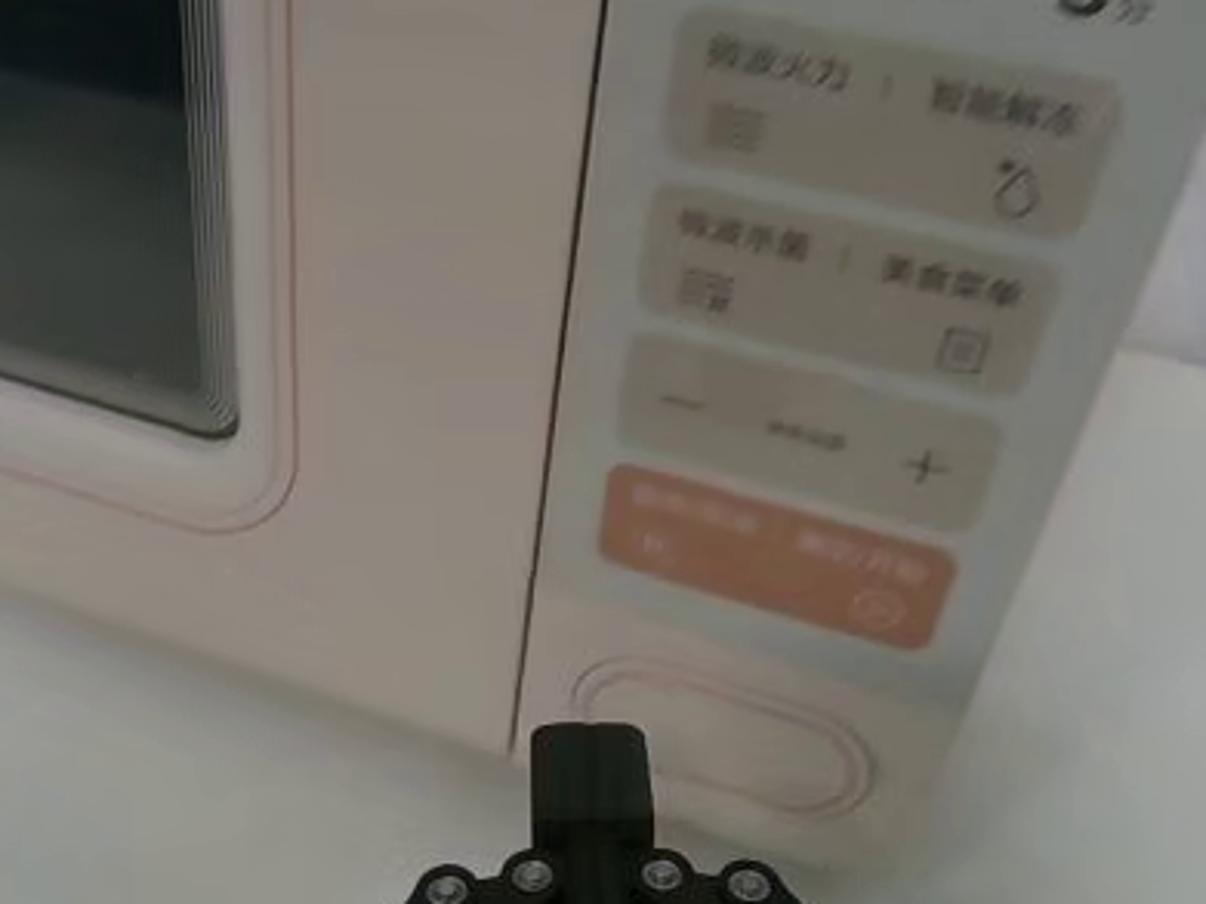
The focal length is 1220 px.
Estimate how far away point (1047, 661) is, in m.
0.322
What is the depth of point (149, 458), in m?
0.248
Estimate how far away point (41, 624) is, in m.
0.298
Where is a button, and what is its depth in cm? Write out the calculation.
Location: (976, 143)
Edges: (673, 85), (1103, 165)
Apparent span = √((1103 − 673)² + (165 − 85)²) = 437 px
Physical span ≈ 5.9 cm
Distance from the camera = focal length × physical span / apparent span = 1220 × 5.9 / 437 = 16.5 cm
